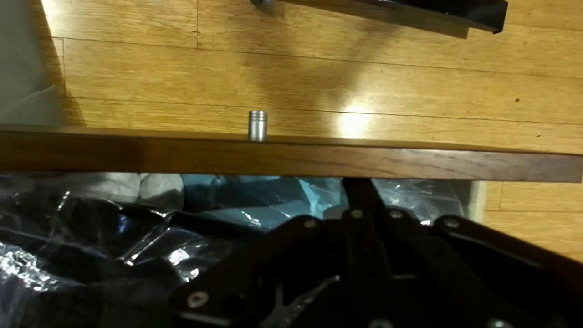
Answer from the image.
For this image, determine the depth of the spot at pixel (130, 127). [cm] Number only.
83.7
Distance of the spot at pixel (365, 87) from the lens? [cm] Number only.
91.4
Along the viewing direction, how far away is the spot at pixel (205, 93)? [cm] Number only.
85.3
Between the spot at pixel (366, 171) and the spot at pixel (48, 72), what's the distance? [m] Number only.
0.898
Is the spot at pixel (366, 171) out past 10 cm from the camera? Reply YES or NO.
YES
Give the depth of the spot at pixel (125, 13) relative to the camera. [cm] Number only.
80.3
